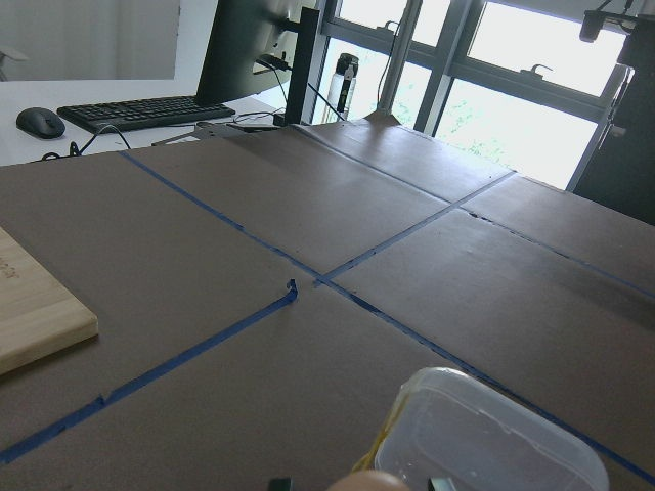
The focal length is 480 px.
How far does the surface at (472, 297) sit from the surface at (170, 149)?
52.2 cm
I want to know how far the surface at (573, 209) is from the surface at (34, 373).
99.3 cm
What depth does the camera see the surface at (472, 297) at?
58.5 cm
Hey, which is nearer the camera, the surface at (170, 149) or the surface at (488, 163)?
the surface at (170, 149)
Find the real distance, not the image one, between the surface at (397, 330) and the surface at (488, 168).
76.1 cm
